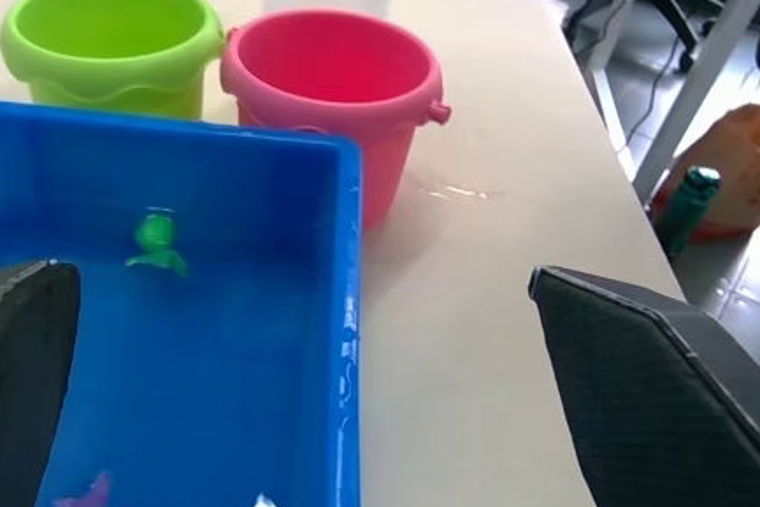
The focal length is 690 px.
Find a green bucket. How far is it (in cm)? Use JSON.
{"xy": [95, 42], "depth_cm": 41.6}
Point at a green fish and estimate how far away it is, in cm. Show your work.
Location: (157, 230)
Edges: (157, 266), (166, 216)
Span in pixels = √((166 - 157)² + (266 - 216)²) = 51 px
True span ≈ 2.5 cm
Depth = focal length × true span / span in pixels = 690 × 2.5 / 51 = 33.8 cm
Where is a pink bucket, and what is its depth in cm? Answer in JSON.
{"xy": [351, 74], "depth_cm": 40.8}
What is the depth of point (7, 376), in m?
0.072
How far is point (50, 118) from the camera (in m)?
0.317
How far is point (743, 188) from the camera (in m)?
1.463
